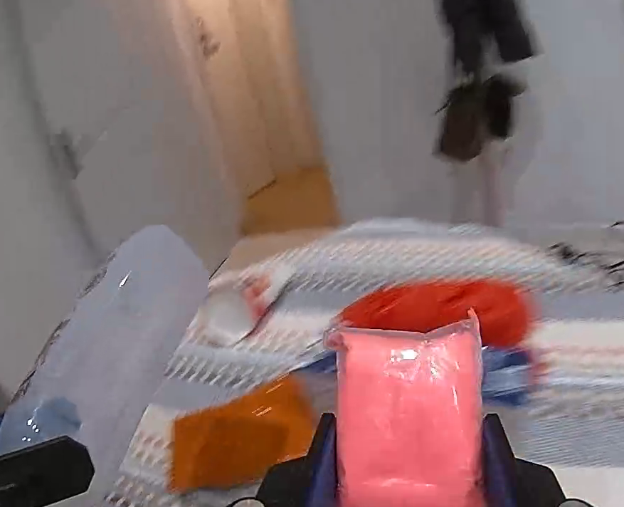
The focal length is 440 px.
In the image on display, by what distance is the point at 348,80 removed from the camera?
5.623 feet

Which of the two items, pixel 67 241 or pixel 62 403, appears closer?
pixel 62 403

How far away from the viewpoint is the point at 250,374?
1.107ft

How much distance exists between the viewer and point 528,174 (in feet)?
5.242

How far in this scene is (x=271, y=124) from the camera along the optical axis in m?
3.447

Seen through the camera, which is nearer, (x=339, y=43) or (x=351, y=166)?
(x=339, y=43)

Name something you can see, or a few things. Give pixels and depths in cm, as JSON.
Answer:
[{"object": "pink wrapped packet", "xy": [408, 424], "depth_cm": 9.1}]

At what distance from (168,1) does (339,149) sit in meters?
1.382

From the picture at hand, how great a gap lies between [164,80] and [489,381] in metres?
2.304

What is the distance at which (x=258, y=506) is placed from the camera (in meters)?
0.077

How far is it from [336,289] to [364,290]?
29 millimetres

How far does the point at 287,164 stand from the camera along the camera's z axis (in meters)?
3.570

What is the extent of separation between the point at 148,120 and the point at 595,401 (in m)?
2.161

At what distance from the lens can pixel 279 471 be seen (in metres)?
0.092

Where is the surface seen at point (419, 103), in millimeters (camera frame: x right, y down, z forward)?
(397, -605, 1640)

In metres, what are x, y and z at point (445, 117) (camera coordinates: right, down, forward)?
(0.417, -0.458, 1.353)

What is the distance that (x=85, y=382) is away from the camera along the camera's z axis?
0.128 metres

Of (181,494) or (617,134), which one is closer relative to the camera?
(181,494)
